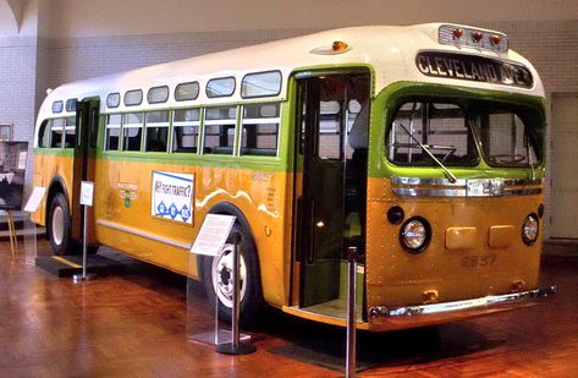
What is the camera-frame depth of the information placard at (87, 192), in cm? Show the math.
Opposite edges: (87, 181), (86, 205)
Actual span parallel to the image plane ≈ 30.1 cm
Span in pixels = √((87 - 86)² + (205 - 181)²) = 24 px
Focal length ≈ 700 px
Distance from the camera = focal length · actual span / span in pixels = 700 · 30.1 / 24 = 877.9 cm
